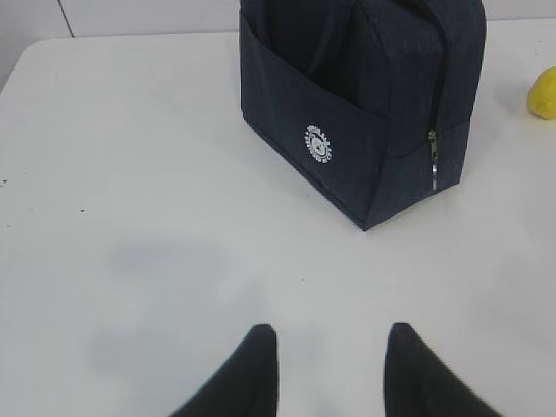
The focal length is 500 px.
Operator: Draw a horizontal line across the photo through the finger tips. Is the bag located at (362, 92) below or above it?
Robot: Above.
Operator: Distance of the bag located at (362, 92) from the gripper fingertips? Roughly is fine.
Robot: 11 in.
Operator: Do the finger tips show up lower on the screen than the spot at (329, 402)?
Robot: No.
